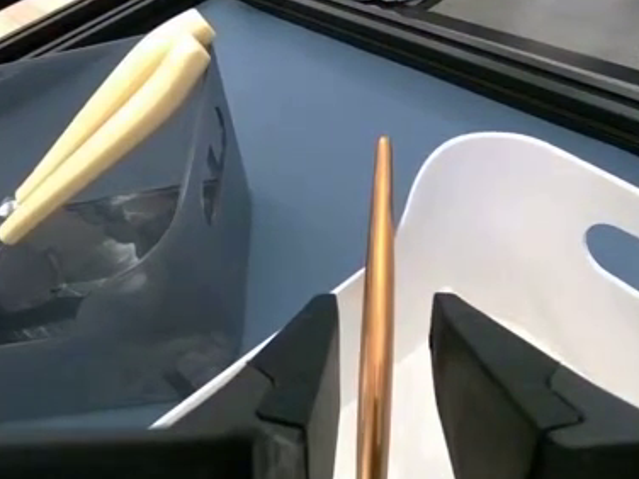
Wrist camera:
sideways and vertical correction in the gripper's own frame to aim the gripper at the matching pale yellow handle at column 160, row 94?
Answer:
left 2.9 in / up 1.3 in
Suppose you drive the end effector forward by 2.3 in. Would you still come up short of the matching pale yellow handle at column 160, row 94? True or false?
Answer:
true
